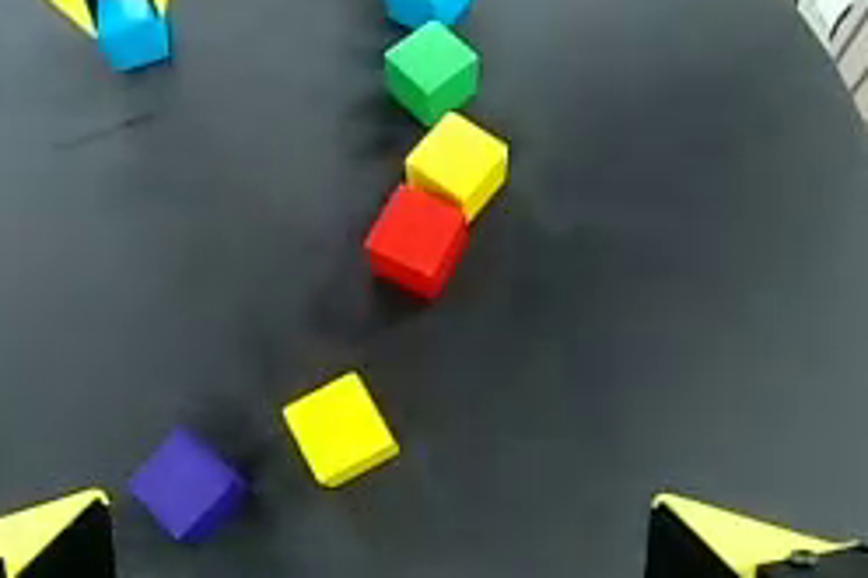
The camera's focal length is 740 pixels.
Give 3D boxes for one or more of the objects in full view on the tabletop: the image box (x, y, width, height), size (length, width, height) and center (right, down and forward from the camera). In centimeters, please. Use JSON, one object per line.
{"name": "green cube", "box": [385, 21, 95, 105], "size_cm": [3.6, 3.4, 2.9], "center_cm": [0.0, -9.3, 32.1]}

